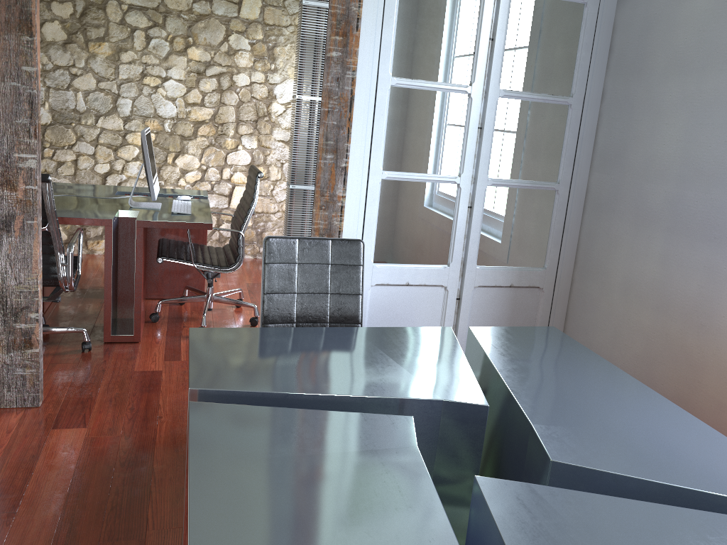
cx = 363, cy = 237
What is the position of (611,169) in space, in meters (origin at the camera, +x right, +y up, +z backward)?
(1.22, 0.33, -3.08)

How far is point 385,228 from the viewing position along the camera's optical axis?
3031 mm

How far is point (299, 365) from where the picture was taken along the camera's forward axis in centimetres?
196

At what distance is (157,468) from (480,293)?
5.66 ft

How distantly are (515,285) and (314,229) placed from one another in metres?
1.11

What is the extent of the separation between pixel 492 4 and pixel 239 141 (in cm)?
322

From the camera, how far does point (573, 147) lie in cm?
319

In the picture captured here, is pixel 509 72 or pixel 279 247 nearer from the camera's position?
pixel 279 247

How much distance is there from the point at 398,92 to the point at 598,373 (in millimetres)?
1511

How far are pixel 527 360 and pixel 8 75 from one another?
2.31 m

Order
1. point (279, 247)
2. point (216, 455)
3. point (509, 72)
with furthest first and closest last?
point (509, 72) > point (279, 247) > point (216, 455)

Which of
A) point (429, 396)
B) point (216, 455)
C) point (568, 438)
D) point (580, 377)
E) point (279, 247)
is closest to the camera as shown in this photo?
point (216, 455)

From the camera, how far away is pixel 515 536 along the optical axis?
1.24 m

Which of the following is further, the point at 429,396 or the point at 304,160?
the point at 304,160

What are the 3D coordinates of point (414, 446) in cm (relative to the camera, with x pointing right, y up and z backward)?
(13, -51, -155)

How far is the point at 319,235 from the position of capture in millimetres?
2931

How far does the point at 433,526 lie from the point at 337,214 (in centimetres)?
183

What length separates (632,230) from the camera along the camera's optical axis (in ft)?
9.59

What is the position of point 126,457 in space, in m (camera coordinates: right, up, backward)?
(-0.95, -0.89, -2.53)

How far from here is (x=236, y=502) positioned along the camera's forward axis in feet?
4.15

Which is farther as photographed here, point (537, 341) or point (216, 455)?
point (537, 341)

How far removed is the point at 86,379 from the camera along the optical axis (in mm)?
3171

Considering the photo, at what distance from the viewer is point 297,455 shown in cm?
145
